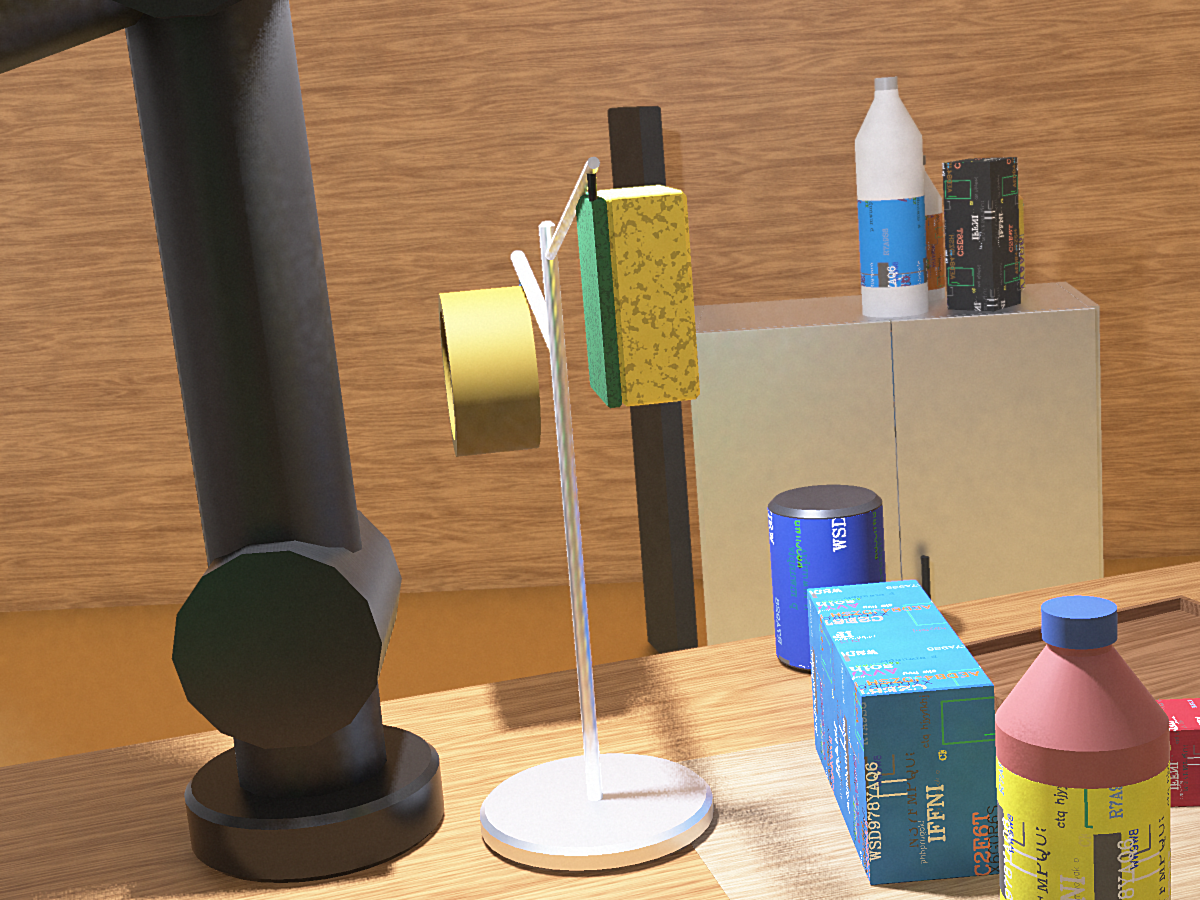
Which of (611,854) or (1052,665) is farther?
(611,854)

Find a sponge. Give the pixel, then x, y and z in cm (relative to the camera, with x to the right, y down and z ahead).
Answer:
(638, 296), at (1.6, -6.2, 68.4)

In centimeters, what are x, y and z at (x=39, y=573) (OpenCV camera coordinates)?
(-126.9, 28.0, 383.4)

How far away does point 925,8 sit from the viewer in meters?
3.383

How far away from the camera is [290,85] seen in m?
0.827

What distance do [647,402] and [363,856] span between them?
1.034 ft

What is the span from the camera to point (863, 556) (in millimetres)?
1074

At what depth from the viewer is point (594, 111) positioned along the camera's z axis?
3489mm

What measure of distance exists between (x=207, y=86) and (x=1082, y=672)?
47.6 centimetres

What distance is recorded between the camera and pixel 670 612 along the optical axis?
10.228 ft

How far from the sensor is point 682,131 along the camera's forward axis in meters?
3.481

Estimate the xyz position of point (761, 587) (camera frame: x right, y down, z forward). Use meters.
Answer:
(0.221, 0.188, 2.315)

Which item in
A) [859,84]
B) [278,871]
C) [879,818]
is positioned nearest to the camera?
[879,818]

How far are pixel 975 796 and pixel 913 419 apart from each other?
147.8 centimetres

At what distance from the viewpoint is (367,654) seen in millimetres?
844

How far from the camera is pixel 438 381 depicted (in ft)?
11.965

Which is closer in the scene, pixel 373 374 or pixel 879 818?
pixel 879 818

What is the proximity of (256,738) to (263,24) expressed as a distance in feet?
1.152

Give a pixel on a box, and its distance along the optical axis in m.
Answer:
(904, 732), 0.792 m
